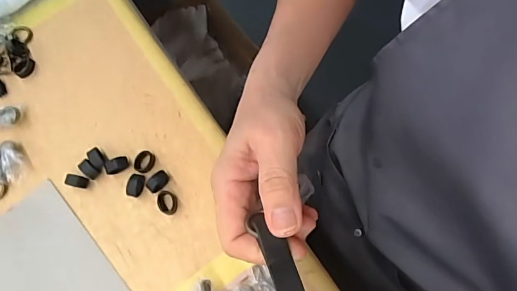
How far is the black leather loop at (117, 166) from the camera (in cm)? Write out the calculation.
Edge pixels: (105, 169), (128, 160)
Actual size ≈ 2.3 cm
Size in the image = √((128 − 105)² + (169 − 160)²) = 25 px
Focal length ≈ 390 px
Distance from the camera = focal length × actual size ÷ size in the image = 390 × 2.3 ÷ 25 = 35.9 cm
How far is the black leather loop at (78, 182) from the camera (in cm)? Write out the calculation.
Edge pixels: (65, 178), (89, 184)
Actual size ≈ 2.3 cm
Size in the image = √((89 − 65)² + (184 − 178)²) = 25 px
Distance from the camera = focal length × actual size ÷ size in the image = 390 × 2.3 ÷ 25 = 35.9 cm
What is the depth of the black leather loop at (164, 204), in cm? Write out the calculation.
Edge pixels: (167, 190), (167, 215)
Actual size ≈ 2.2 cm
Size in the image = 215 − 190 = 25 px
Distance from the camera = focal length × actual size ÷ size in the image = 390 × 2.2 ÷ 25 = 34.3 cm
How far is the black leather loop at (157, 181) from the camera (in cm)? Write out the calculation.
Edge pixels: (148, 189), (166, 173)
Actual size ≈ 2.2 cm
Size in the image = √((166 − 148)² + (189 − 173)²) = 24 px
Distance from the camera = focal length × actual size ÷ size in the image = 390 × 2.2 ÷ 24 = 35.8 cm
